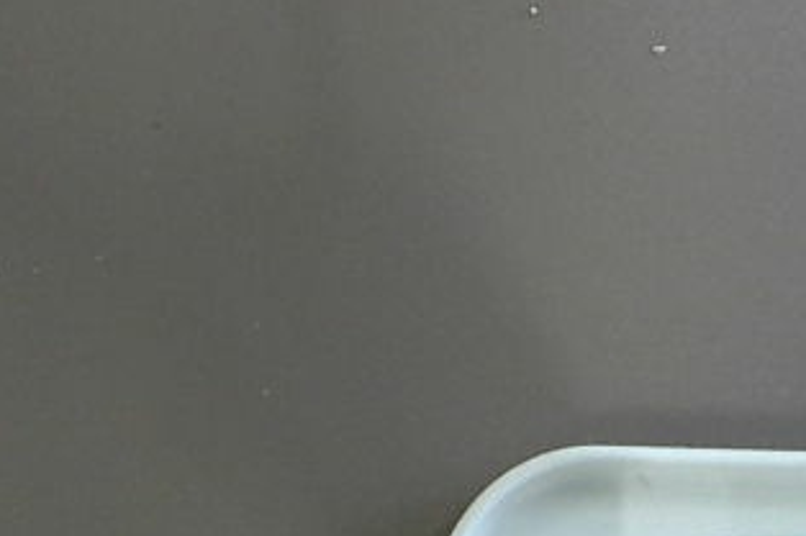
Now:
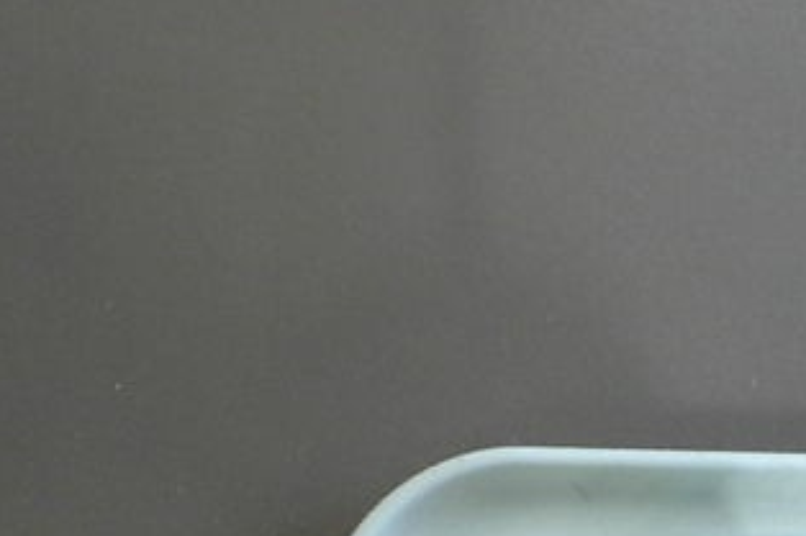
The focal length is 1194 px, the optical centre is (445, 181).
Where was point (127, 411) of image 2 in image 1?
[266, 420]
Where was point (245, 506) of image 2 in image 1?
[365, 499]
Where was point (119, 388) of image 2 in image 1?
[259, 400]
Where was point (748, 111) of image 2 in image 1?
[784, 164]
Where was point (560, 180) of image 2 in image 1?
[626, 224]
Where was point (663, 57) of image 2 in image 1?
[712, 118]
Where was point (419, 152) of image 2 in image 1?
[506, 200]
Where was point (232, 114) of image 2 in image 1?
[348, 168]
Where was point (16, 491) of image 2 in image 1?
[176, 486]
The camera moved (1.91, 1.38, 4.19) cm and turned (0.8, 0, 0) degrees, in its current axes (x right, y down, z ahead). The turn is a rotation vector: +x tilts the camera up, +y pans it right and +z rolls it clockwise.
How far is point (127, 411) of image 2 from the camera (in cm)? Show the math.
Match in image 1: (266, 420)
Lens distortion: small
Corrected for the turn = (266, 420) rotated by (-0.8, 0, 0) degrees = (265, 437)
Parallax in x = 265 - 127 = 138 px
Pixels from centre = 265 - 445 = -180 px
Depth = (focal length * move right - pixels from centre * move ahead) / parallax = (1194 * 1.91 - (-180) * 4.19) / 138 = (2280.54 - (-754.2)) / 138 = 3034.74 / 138 = 22.0 cm
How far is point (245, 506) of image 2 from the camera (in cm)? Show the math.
Match in image 1: (365, 499)
Lens distortion: small
Corrected for the turn = (365, 499) rotated by (-0.8, 0, 0) degrees = (365, 517)
Parallax in x = 365 - 245 = 120 px
Pixels from centre = 365 - 445 = -80 px
Depth = (focal length * move right - pixels from centre * move ahead) / parallax = (1194 * 1.91 - (-80) * 4.19) / 120 = (2280.54 - (-335.2)) / 120 = 2615.74 / 120 = 21.8 cm
